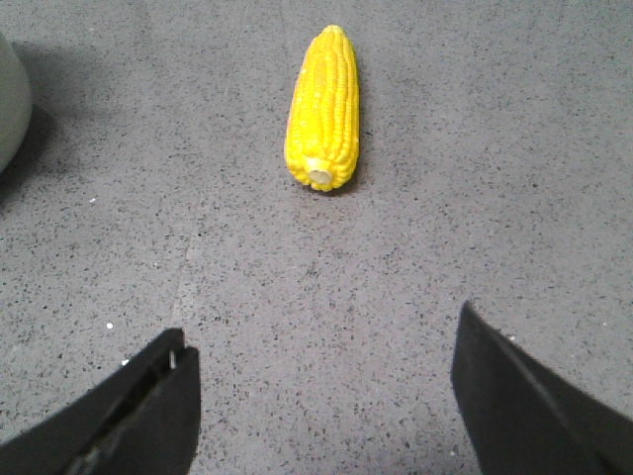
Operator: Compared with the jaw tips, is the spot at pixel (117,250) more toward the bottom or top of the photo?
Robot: The spot at pixel (117,250) is closer to the top edge than the jaw tips.
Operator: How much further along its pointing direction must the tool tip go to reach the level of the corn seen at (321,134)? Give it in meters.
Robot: The forward distance from the fingertips along the gripper's axis to the corn seen at (321,134) is 0.228 meters.
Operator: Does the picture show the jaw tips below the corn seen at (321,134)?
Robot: Yes.
